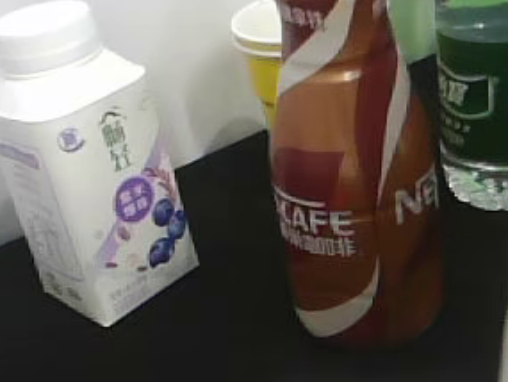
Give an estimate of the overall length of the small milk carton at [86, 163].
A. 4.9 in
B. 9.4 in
A
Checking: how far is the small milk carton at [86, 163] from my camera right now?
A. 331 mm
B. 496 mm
A
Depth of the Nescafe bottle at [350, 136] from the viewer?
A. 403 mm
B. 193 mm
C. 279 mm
C
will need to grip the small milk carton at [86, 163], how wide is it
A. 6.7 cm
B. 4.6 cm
A
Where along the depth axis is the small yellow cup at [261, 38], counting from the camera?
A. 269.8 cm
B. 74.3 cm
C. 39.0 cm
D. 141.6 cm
C
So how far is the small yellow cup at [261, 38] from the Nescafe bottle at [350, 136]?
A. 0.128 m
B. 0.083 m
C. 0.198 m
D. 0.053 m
A
